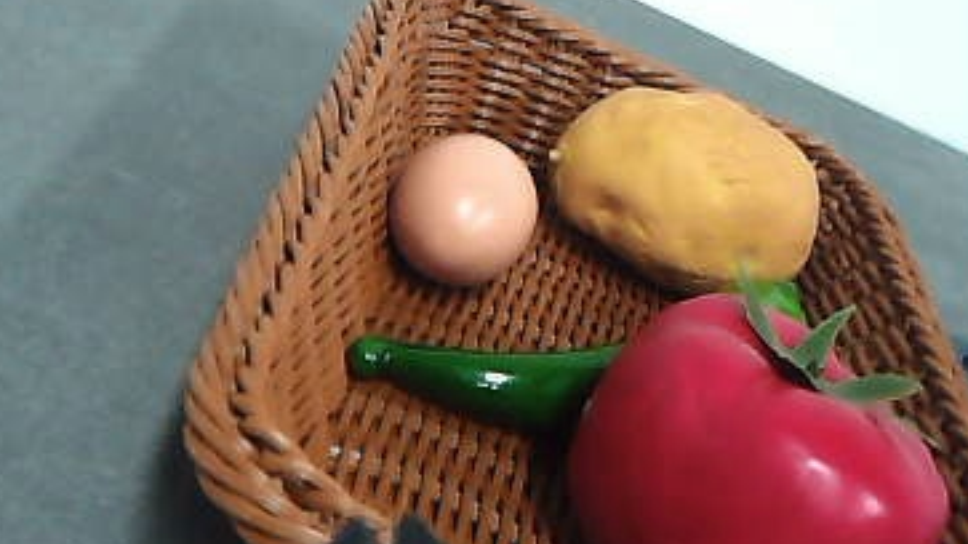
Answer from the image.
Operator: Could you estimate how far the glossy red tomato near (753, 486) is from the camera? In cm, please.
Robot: 24.9 cm.
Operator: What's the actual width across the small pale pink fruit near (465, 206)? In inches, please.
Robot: 1.6 in.
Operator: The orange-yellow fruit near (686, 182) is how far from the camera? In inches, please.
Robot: 15.1 in.
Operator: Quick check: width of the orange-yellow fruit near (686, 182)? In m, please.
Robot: 0.088 m.
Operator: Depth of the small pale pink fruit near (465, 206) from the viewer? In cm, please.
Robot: 34.1 cm.
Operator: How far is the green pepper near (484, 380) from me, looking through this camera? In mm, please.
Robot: 310 mm.
